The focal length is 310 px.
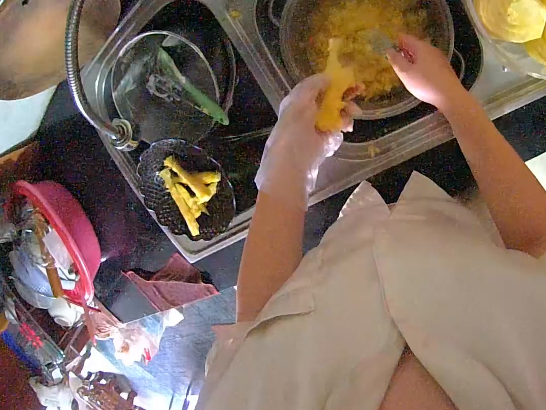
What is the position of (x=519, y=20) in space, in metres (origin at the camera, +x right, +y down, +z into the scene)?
(0.223, -0.180, 0.190)

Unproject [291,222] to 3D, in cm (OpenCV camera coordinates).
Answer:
(2.3, 2.2, 39.4)

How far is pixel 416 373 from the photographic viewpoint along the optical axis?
17.1 centimetres

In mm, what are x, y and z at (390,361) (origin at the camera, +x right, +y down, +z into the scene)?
(74, 109, 185)

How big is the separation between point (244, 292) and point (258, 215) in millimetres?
104

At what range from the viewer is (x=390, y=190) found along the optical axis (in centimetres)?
44.5

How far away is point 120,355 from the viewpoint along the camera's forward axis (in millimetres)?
1336

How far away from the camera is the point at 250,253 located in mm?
403

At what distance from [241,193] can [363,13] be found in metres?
0.37

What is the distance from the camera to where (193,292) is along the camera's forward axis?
0.73 metres

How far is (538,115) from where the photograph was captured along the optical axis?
1.013 feet

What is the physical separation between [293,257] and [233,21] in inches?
13.79

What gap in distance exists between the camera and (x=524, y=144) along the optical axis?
1.115 ft

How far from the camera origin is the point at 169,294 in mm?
767

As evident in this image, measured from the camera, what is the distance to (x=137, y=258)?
29.70 inches
